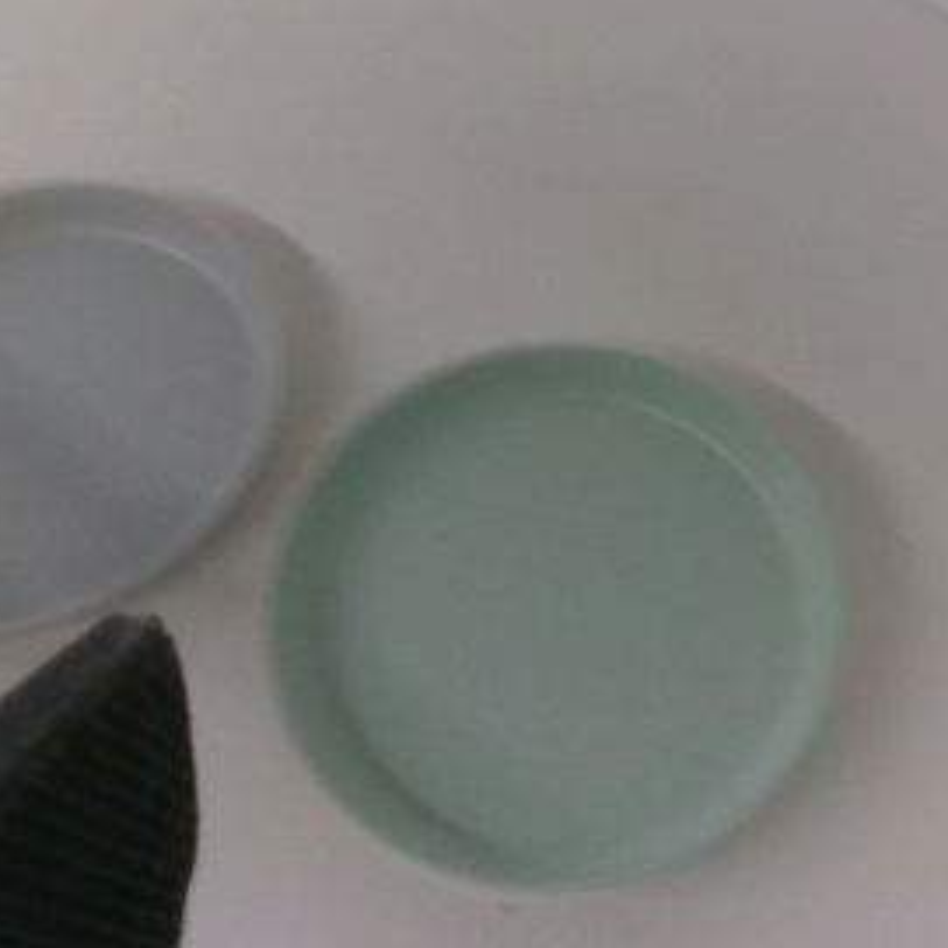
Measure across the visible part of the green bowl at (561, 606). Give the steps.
Physical span ≈ 18.4 cm
Edges: (271, 619), (844, 619)
Apparent span = 844 - 271 = 573 px
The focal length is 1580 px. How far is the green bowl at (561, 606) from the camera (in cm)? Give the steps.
Depth = focal length * physical span / apparent span = 1580 * 18.4 / 573 = 50.7 cm
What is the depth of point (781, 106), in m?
0.639
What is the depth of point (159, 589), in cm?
53.9
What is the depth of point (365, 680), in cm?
51.2
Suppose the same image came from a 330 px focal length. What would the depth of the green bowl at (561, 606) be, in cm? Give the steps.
Depth = focal length * physical span / apparent span = 330 * 18.4 / 573 = 10.6 cm
